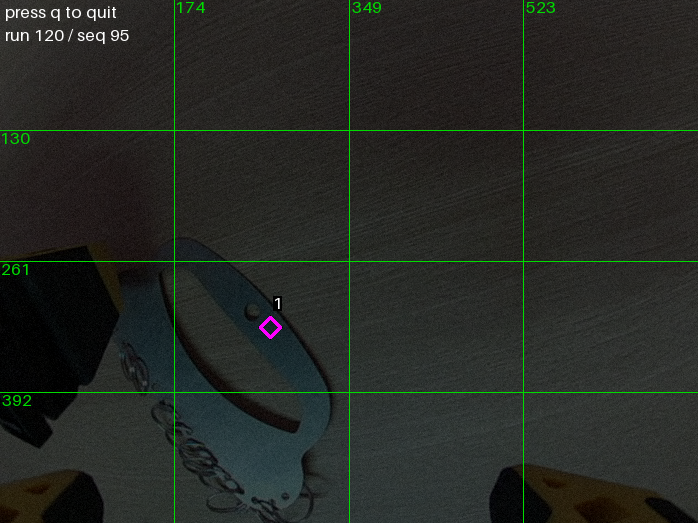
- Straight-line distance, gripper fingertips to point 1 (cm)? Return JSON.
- {"value_cm": 11.9}
